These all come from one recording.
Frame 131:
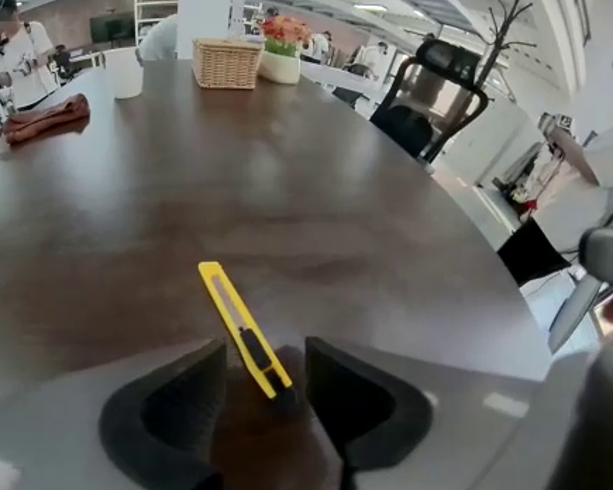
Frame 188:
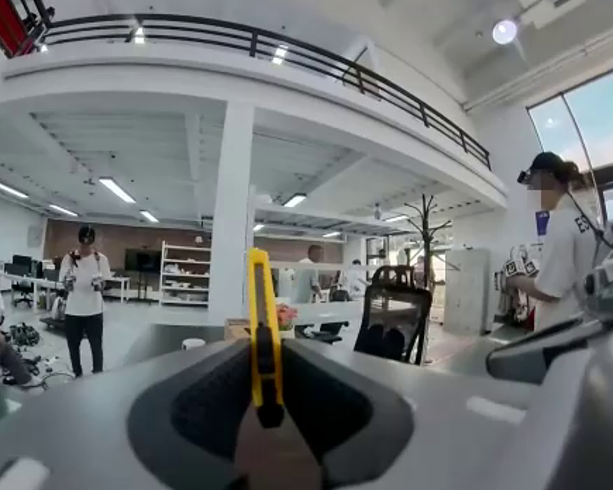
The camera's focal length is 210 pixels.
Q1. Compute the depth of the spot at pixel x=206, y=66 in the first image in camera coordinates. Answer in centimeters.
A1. 32.0 cm

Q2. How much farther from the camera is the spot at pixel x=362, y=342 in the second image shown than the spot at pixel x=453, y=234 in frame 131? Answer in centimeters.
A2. 113.6 cm

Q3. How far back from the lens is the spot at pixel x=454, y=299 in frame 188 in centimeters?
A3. 420.9 cm

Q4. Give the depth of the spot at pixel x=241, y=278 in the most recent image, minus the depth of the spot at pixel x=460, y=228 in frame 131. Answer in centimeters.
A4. 98.6 cm

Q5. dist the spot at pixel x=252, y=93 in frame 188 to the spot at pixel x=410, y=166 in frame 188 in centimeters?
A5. 188.4 cm

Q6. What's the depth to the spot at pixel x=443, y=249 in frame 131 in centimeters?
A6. 22.7 cm

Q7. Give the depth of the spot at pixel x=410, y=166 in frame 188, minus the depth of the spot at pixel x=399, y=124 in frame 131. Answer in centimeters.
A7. 136.1 cm

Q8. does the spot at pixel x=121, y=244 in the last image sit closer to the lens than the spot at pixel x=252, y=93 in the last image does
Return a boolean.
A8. false

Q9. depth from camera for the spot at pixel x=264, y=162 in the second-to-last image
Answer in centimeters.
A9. 22.2 cm

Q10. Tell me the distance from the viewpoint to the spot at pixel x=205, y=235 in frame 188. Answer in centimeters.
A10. 447.0 cm

